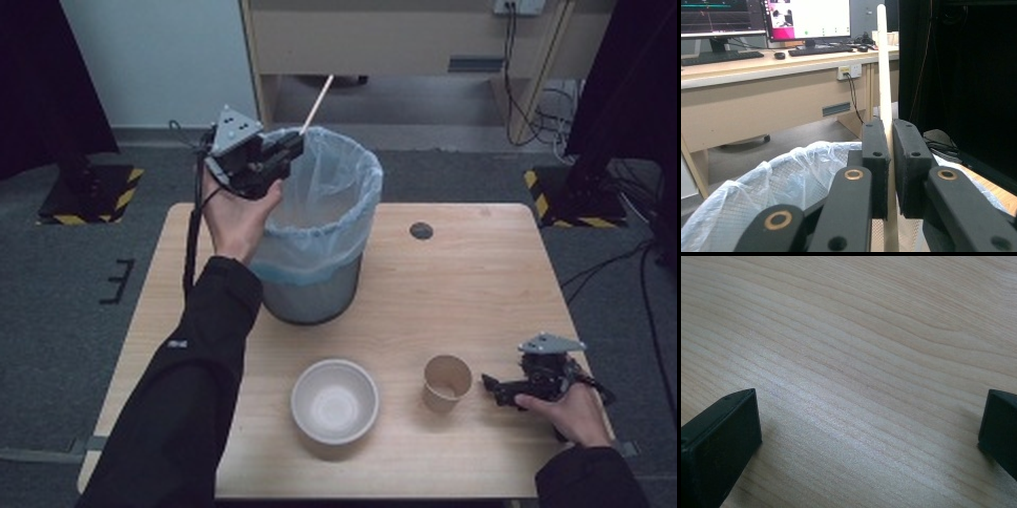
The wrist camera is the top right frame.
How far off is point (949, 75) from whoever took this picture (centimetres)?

146.4 cm

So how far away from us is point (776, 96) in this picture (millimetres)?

1380 mm

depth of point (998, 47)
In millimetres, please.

1137 mm

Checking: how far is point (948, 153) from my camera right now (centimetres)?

157.6 cm

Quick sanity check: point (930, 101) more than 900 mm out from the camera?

yep

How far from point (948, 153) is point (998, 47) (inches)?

29.7 in

